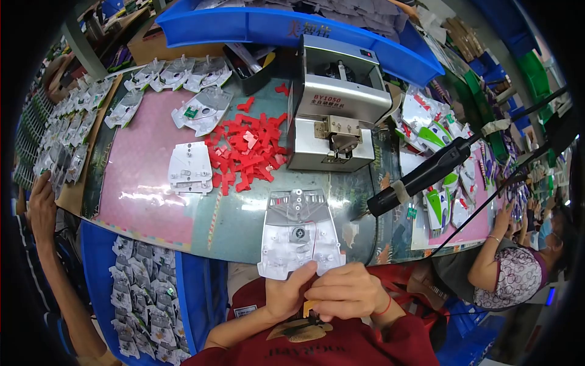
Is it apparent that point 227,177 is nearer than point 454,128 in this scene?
Yes

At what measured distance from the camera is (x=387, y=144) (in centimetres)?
36.9

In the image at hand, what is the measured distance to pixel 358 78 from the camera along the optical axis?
26.2 cm

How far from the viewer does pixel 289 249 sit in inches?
8.82

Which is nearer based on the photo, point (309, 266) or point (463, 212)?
point (309, 266)

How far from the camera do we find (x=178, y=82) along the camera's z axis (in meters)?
0.290

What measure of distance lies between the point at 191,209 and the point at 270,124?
0.200m

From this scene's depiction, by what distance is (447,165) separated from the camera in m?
0.209

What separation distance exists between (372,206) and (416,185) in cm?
8.0

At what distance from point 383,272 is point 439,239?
0.673m

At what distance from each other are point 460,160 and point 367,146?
154 mm

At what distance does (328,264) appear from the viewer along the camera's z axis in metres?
0.221

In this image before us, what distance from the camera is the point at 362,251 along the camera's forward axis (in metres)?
0.316

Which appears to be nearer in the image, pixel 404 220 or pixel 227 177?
pixel 227 177

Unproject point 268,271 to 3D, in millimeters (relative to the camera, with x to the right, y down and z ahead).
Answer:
(-36, 97, 205)

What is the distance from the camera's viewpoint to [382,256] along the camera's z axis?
0.323 m

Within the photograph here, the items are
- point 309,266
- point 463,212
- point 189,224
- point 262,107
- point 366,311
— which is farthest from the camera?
point 463,212

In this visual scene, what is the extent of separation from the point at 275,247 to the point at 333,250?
7.2 centimetres

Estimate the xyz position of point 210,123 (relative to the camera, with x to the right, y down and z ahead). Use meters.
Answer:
(-0.159, -0.119, 0.296)

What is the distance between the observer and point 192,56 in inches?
12.25

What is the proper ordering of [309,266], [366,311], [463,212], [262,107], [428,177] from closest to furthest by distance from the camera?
[366,311], [309,266], [428,177], [262,107], [463,212]

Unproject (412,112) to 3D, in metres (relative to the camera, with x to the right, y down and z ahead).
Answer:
(0.245, -0.166, 0.325)

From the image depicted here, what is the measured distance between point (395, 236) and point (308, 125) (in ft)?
0.891
